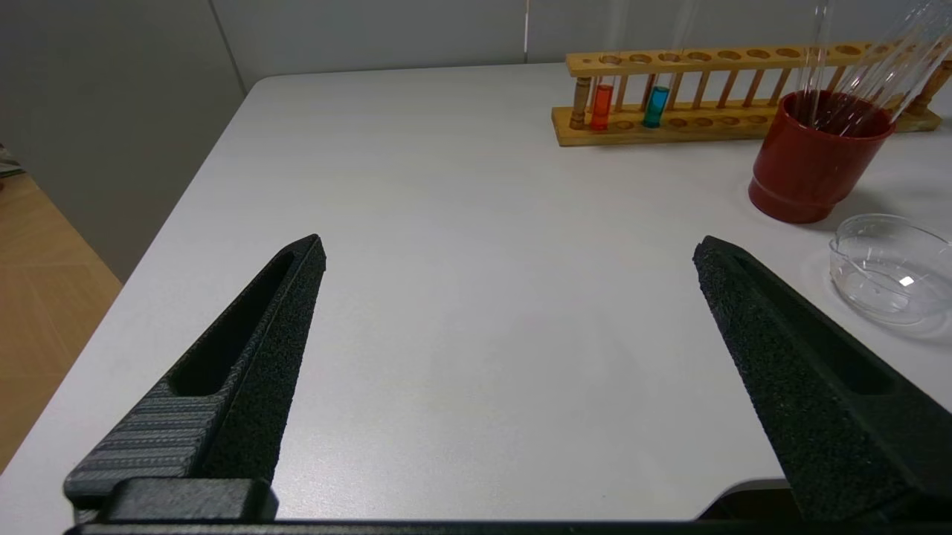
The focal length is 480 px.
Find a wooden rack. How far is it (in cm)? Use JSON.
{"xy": [699, 120], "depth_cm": 51.6}
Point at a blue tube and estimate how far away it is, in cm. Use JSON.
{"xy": [659, 93], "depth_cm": 48.5}
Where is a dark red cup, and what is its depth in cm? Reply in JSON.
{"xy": [811, 162], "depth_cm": 37.6}
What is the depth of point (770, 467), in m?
0.28
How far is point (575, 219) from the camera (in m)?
0.43
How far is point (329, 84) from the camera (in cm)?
63.1
